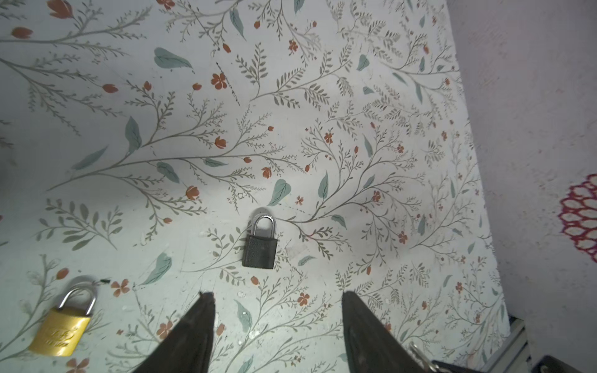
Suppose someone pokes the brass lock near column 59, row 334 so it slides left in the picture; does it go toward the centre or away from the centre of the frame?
Away from the centre.

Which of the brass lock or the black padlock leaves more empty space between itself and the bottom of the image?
The black padlock.

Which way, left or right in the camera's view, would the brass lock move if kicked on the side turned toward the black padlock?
Left.

